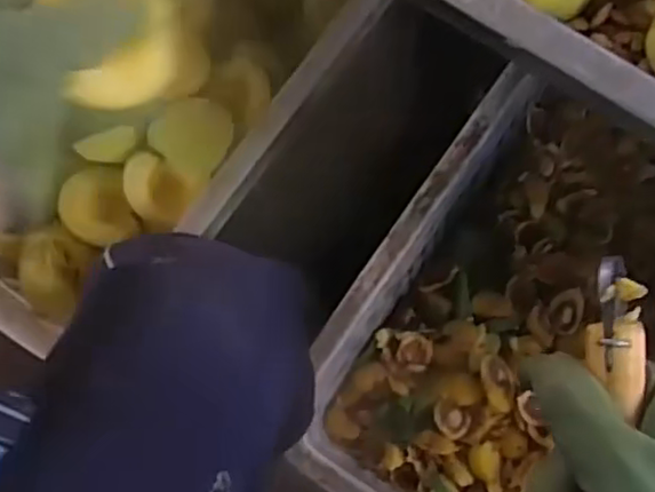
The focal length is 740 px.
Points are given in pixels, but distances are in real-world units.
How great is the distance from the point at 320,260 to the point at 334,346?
1.069 feet

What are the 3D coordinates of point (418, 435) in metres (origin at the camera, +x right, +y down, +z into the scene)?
(0.071, 0.147, 0.552)

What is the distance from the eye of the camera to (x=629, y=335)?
289 millimetres

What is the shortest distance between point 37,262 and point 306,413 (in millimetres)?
228

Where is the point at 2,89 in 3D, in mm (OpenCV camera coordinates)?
(-118, -56, 295)

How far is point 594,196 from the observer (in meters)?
0.612

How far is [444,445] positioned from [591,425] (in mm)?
287

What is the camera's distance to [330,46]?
529mm

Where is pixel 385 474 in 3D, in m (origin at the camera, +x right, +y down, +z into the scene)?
(0.046, 0.179, 0.559)

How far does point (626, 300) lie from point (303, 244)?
0.487 meters

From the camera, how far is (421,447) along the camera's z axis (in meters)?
0.547

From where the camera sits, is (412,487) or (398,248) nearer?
(398,248)

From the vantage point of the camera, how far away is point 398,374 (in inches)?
22.57

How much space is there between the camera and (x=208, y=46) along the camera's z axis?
1.776 ft

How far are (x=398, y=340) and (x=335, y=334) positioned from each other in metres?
0.102

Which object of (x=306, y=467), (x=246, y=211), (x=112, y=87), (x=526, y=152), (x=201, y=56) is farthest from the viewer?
(x=246, y=211)

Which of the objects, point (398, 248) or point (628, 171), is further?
point (628, 171)

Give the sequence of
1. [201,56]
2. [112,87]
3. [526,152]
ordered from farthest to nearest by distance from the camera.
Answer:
[526,152], [201,56], [112,87]

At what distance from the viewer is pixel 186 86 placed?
20.69 inches

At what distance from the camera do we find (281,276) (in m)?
0.407

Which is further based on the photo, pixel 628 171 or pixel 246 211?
pixel 246 211

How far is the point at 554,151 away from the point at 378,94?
225mm

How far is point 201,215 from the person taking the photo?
50.8cm
